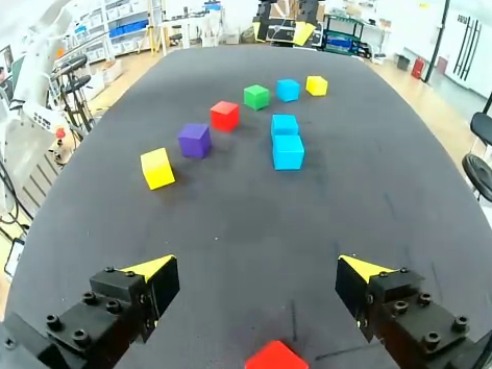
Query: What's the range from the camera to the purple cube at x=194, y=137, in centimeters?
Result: 24.3cm
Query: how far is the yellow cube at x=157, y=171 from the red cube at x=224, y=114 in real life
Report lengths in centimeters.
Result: 12.1cm
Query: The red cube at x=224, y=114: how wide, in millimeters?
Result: 40mm
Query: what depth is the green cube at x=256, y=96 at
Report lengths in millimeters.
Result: 330mm
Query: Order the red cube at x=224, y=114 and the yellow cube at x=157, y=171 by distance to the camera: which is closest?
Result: the yellow cube
